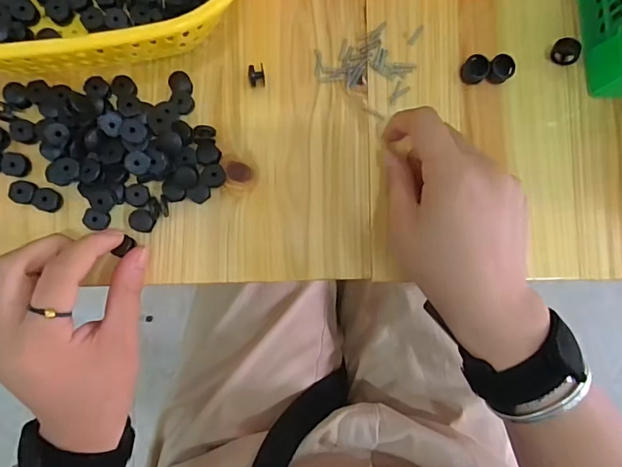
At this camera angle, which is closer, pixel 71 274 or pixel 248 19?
pixel 71 274

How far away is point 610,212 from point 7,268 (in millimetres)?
365

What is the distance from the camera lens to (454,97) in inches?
11.37

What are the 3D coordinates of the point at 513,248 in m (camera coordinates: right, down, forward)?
(0.108, 0.008, 0.228)

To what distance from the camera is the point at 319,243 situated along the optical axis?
10.72 inches

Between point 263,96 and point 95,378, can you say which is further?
point 263,96

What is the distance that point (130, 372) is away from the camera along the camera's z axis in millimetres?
250

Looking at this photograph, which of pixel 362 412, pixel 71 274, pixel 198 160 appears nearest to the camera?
pixel 71 274

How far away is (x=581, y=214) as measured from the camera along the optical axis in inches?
11.47

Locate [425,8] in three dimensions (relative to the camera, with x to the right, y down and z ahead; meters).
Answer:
(0.078, -0.153, 0.291)

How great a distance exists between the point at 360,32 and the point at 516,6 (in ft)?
0.372

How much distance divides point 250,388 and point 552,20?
36.8 cm

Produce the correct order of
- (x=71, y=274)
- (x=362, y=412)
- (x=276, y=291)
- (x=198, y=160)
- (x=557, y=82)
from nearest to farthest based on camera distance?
(x=71, y=274) → (x=198, y=160) → (x=557, y=82) → (x=362, y=412) → (x=276, y=291)

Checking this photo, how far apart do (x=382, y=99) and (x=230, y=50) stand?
0.337ft

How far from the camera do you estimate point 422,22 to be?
0.290 m

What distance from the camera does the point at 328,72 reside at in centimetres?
28.0

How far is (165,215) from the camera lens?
10.29 inches

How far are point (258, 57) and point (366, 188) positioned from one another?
109mm

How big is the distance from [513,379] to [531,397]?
0.013 meters

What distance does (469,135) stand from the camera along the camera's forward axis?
287 mm

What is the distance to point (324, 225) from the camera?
0.898 feet

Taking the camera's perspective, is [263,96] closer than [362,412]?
Yes

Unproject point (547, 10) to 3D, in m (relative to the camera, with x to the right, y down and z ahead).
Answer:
(0.165, -0.156, 0.299)
